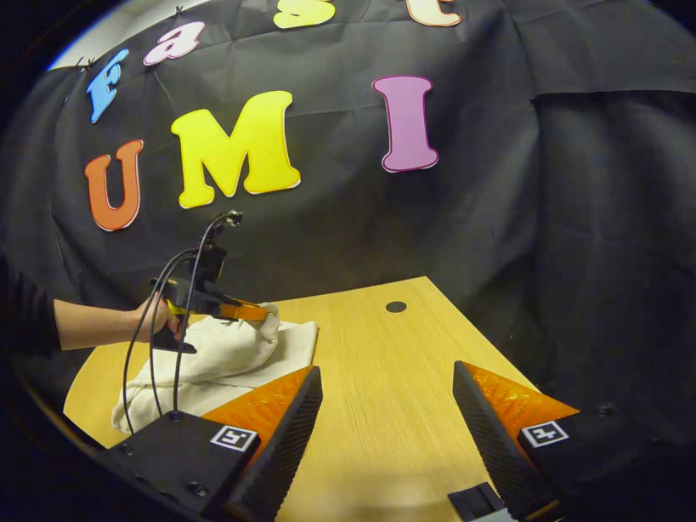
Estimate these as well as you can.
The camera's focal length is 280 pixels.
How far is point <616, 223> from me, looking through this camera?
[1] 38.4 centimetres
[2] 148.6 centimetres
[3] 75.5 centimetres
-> 1
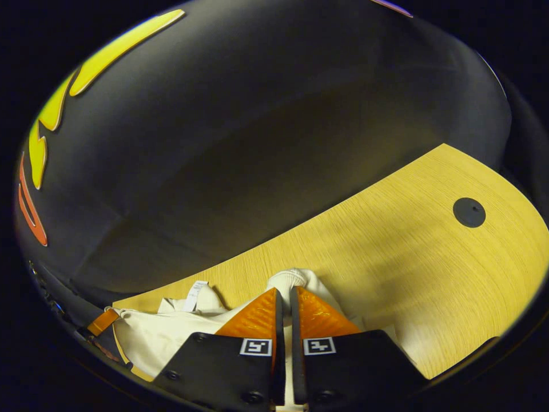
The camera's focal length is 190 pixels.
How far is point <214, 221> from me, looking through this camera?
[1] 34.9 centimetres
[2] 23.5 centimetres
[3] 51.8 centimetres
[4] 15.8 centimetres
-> 2
